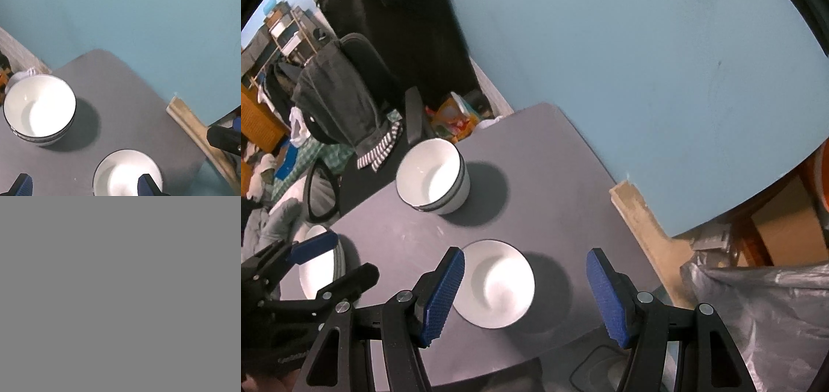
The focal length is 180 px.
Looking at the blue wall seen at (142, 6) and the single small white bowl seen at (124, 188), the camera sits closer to the single small white bowl.
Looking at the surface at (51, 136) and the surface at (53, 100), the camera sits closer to the surface at (51, 136).
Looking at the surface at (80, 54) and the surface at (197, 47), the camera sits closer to the surface at (197, 47).
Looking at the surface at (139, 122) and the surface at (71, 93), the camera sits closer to the surface at (71, 93).
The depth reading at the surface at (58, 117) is 29.8 centimetres.
